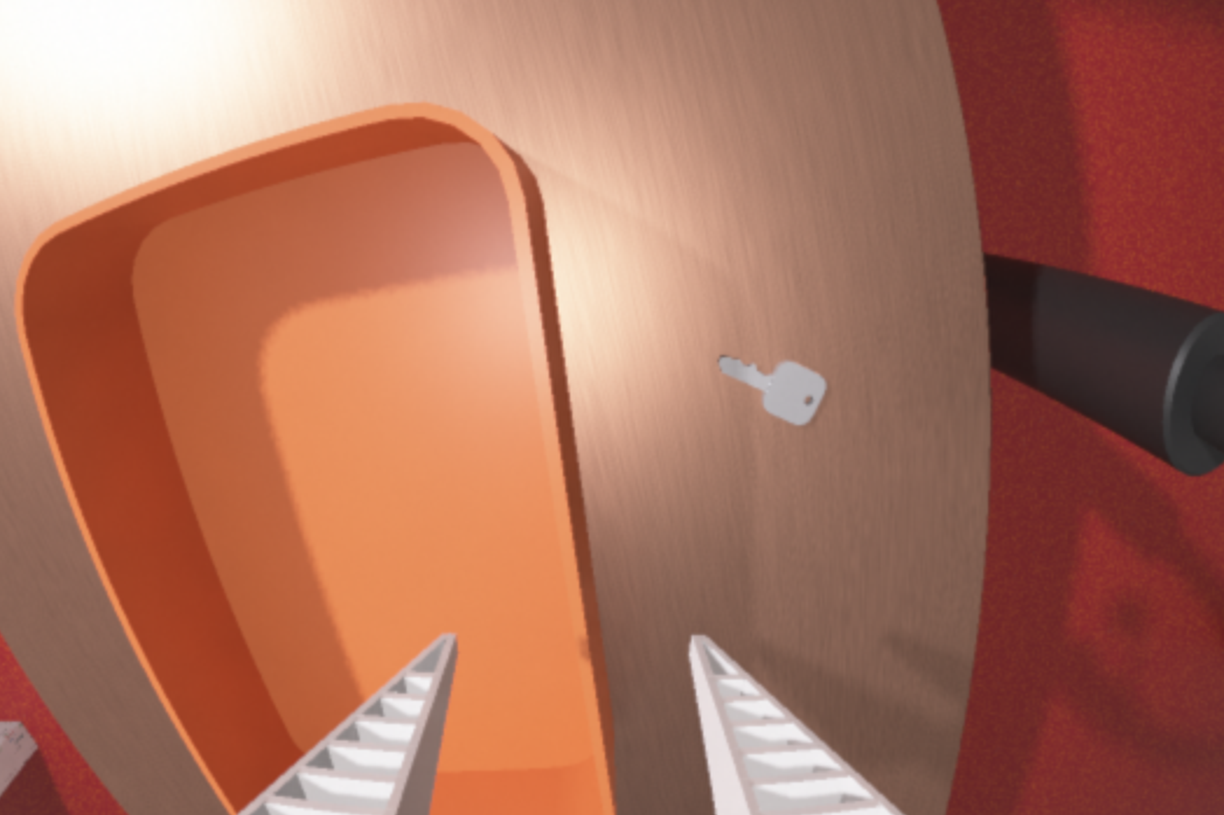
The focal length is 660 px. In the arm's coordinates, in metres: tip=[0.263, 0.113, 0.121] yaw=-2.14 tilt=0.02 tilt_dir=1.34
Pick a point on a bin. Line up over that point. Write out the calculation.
Bin: at (339, 465)
Where the gripper would land: (576, 582)
Offset right in the image ~ -0.103 m
Offset up in the image ~ 0.010 m
Image right, in the arm's axes = (cos(yaw), sin(yaw)) = (cos(-2.14), sin(-2.14)) = (-0.539, -0.842)
Image up, in the arm's axes = (-sin(yaw), cos(yaw)) = (0.842, -0.539)
Move = offset right * image right + offset up * image up = -0.103 * (-0.539, -0.842) + 0.010 * (0.842, -0.539) = (0.064, 0.081) m
New position = tip + move = (0.263, 0.113) + (0.064, 0.081) = (0.327, 0.194) m
Distance to move = sqrt(0.064**2 + 0.081**2) = 0.103 m
Already lined up (within 0.02 m)? 0.103 >= 0.02, so no
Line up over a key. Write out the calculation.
Key: at (781, 386)
Where the gripper would land: (576, 582)
Offset right in the image ~ 0.078 m
Offset up in the image ~ 0.047 m
Image right, in the arm's axes = (cos(yaw), sin(yaw)) = (cos(-2.14), sin(-2.14)) = (-0.539, -0.842)
Image up, in the arm's axes = (-sin(yaw), cos(yaw)) = (0.842, -0.539)
Move = offset right * image right + offset up * image up = 0.078 * (-0.539, -0.842) + 0.047 * (0.842, -0.539) = (-0.002, -0.091) m
New position = tip + move = (0.263, 0.113) + (-0.002, -0.091) = (0.261, 0.022) m
Distance to move = sqrt((-0.002)**2 + (-0.091)**2) = 0.091 m
Already lined up (within 0.02 m)? 0.091 >= 0.02, so no
